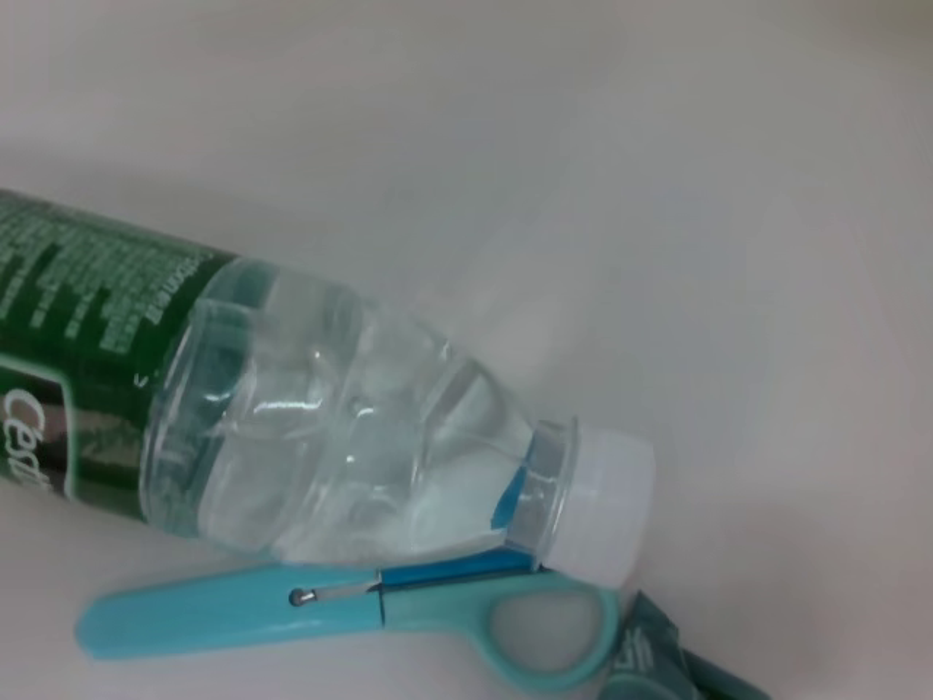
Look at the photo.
A point one quarter of the way from the white cap at (601, 524) toward the scissors at (267, 604) lies on which side of the white cap at (601, 524), right or left? left
If the white cap at (601, 524) tows the scissors at (267, 604) behind it, which way is the pair heading in the image, right or left? right
If the camera turned toward the bottle at (228, 400) and badly overshot, from which edge of the view would the bottle at (228, 400) leave, left or right? right
